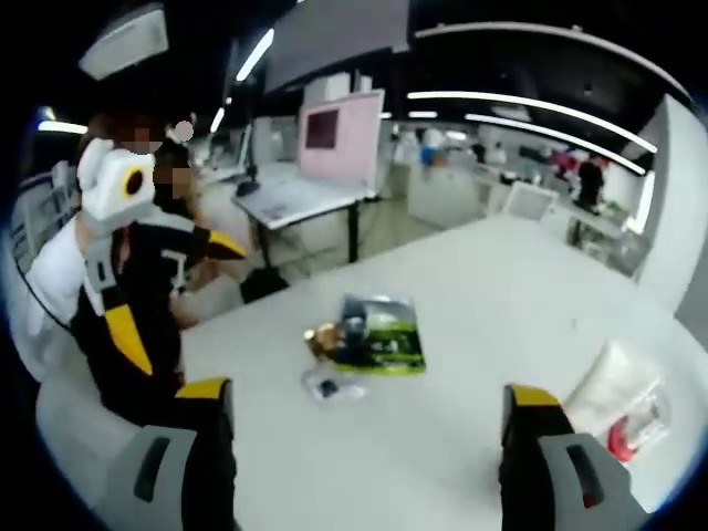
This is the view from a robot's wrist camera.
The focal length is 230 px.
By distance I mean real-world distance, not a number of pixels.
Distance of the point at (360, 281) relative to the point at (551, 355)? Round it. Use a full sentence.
Measured point to point, the point at (551, 355) and the point at (360, 281) are 15 inches apart.
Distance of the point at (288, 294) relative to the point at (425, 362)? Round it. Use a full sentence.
Measured point to point, the point at (425, 362) and the point at (288, 294) are 10 inches apart.
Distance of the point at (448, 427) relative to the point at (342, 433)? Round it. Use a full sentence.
Measured point to point, the point at (342, 433) and the point at (448, 427) are 5 inches apart.
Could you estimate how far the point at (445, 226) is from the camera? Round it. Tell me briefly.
The depth of the point at (445, 226) is 104 inches.
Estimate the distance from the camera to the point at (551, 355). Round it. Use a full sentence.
The camera is separated from the point at (551, 355) by 11 inches.
